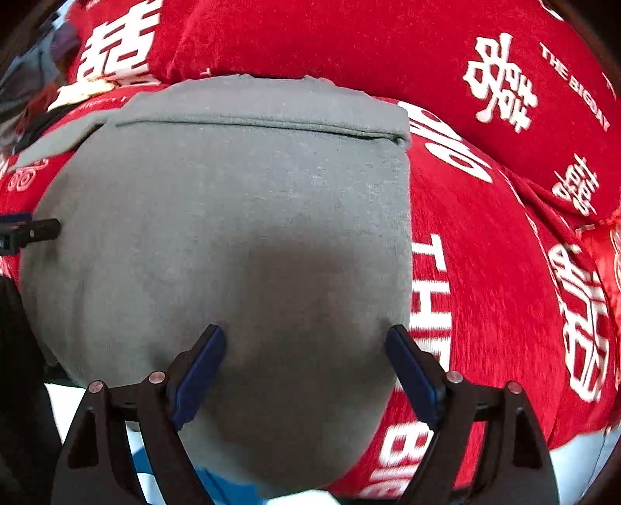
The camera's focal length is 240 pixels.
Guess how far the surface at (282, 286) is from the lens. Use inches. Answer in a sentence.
The surface at (282, 286) has a depth from the camera of 5.2 in.
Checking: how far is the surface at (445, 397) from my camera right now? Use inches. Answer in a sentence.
In this image, the depth of the surface at (445, 397) is roughly 2.5 in.
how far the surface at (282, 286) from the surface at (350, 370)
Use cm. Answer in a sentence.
The surface at (282, 286) and the surface at (350, 370) are 5.8 cm apart.
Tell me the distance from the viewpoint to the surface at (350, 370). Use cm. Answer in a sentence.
The surface at (350, 370) is at a depth of 11.4 cm.
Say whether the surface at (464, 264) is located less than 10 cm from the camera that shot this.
no
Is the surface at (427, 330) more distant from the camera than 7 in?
no
